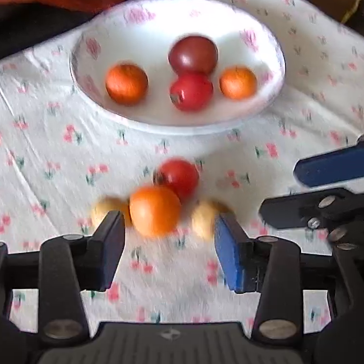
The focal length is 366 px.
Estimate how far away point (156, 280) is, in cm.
20.3
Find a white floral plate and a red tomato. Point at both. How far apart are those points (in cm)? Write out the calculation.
White floral plate: pixel (251, 31), depth ≈ 32.8 cm
Red tomato: pixel (178, 178), depth ≈ 22.8 cm
Difference across the image ≈ 14.4 cm
Depth difference = 32.8 − 22.8 = 10.0 cm
Total distance = √(difference across the image² + depth difference²) = √(14.4² + 10.0²) = 17.5 cm
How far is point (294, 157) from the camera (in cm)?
26.7
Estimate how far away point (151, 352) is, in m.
0.05
